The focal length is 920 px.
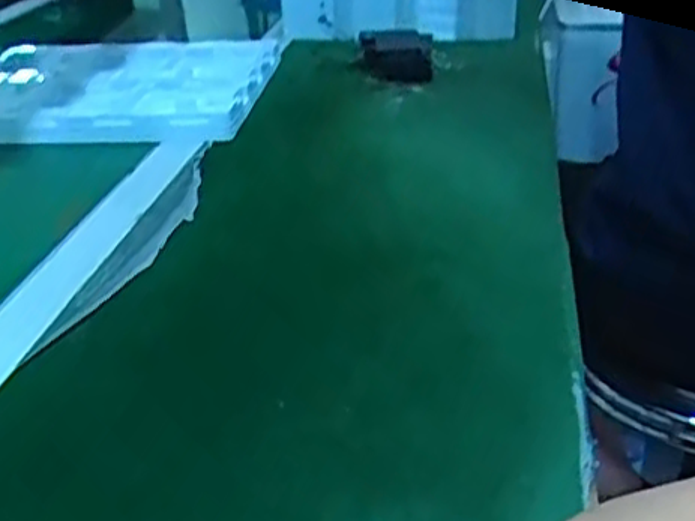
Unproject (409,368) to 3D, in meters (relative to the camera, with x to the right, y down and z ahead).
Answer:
(0.031, 0.055, 0.467)

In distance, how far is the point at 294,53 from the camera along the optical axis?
1.03 meters

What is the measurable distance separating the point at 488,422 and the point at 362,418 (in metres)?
0.06

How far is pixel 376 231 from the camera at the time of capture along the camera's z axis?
0.64 metres

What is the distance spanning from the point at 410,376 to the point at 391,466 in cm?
6.2

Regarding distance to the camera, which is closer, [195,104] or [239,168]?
[239,168]

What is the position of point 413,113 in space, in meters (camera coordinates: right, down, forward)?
(0.062, -0.139, 0.869)

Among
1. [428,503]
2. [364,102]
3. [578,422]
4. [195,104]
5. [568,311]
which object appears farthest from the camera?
[364,102]

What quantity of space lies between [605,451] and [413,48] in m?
0.49

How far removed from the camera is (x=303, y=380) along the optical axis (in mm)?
471

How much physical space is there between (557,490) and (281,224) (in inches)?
11.82

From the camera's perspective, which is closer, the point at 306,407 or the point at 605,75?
the point at 306,407

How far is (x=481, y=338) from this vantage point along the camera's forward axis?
490 mm

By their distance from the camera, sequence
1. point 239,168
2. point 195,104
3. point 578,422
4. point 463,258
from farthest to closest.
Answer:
point 195,104, point 239,168, point 463,258, point 578,422

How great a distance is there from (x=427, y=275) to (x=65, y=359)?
0.22 meters

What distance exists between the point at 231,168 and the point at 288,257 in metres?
0.15

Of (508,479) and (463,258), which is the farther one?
(463,258)

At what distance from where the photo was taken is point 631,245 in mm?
921

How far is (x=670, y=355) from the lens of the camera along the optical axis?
0.96m

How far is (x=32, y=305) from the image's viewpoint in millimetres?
549

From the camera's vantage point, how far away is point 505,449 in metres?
0.42

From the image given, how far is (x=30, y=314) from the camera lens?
0.54m

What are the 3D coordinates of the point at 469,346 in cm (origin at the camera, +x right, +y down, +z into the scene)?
(6.4, 4.5, 48.3)
